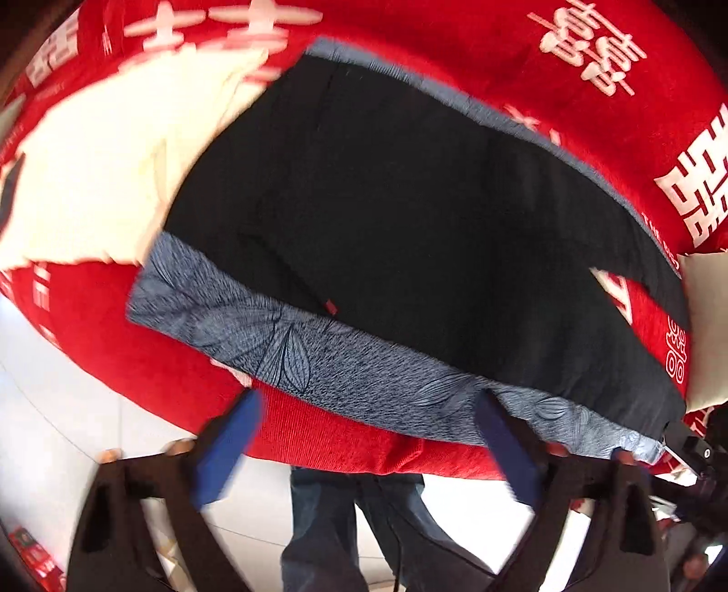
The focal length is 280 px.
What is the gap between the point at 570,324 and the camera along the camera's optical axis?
0.188 meters

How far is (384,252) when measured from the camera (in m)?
0.185

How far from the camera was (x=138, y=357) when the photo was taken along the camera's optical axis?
171 millimetres

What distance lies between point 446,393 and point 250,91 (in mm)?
322

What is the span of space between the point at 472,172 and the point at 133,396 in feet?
1.223

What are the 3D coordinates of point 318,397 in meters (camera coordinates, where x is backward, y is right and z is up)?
(-0.180, -0.032, -0.059)

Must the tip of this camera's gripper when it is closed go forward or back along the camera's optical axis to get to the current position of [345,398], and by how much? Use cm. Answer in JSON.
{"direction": "forward", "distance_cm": 5.1}

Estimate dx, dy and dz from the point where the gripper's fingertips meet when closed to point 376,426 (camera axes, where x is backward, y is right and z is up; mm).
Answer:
(-60, 7, -49)

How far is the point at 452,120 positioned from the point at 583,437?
0.361m

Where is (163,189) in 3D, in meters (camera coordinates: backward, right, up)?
(-0.159, -0.156, 0.092)

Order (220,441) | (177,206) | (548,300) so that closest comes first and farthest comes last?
(220,441) → (177,206) → (548,300)

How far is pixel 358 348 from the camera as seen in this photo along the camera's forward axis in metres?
0.177

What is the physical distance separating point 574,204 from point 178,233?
0.381m

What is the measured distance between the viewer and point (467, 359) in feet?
0.631

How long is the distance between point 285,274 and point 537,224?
8.48 inches

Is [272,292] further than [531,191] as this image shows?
No

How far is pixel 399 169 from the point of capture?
19.9 cm

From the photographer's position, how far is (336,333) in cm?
17.3

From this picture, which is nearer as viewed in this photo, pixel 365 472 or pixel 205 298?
pixel 205 298

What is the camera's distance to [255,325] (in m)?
0.159

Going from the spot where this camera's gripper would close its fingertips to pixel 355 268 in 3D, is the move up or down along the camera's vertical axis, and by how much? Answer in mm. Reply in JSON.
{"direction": "up", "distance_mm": 61}

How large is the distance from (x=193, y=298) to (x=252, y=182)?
8.6 cm

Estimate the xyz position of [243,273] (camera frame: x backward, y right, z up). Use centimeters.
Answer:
(-16.3, -7.7, 2.2)

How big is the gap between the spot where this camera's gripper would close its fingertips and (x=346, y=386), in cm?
5.4

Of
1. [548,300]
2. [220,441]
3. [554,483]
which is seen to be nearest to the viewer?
[554,483]

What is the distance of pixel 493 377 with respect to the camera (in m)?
0.190
